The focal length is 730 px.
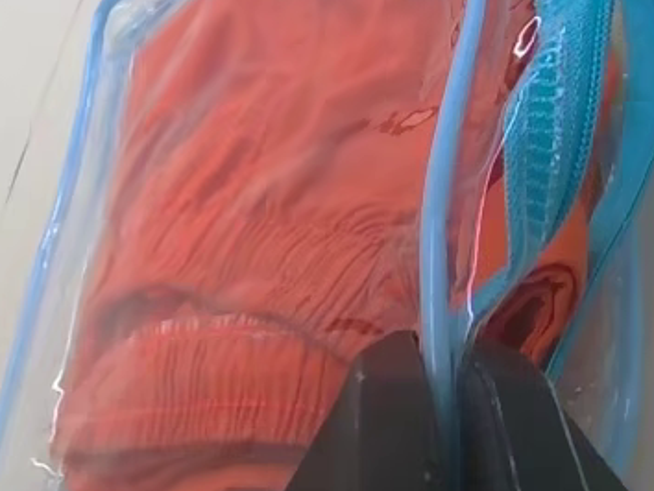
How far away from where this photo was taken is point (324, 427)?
71 mm

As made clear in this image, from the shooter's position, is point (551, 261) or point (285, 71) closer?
point (551, 261)

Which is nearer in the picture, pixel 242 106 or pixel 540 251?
pixel 540 251

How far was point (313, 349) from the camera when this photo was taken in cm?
11.8

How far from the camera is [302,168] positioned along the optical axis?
145 millimetres

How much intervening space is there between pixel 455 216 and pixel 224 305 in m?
0.055

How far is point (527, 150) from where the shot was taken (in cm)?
9.7

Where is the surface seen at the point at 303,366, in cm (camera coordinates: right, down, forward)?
(-0.4, 2.0, 11.8)

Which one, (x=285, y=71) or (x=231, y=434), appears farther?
(x=285, y=71)

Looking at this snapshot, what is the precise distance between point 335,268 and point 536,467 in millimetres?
64

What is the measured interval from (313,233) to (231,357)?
26 millimetres

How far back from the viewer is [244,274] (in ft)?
0.451

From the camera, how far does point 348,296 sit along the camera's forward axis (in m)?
0.118

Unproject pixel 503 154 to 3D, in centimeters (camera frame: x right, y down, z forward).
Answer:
(2.4, -1.2, 9.7)

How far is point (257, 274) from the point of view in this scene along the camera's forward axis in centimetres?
13.5

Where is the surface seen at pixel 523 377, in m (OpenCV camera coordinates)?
(0.021, 0.014, 0.075)

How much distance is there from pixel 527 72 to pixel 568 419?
0.053 metres

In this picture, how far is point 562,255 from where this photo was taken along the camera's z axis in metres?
0.099

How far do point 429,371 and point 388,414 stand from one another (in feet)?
0.046

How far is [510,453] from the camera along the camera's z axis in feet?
0.212

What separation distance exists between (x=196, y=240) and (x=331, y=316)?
1.88 inches
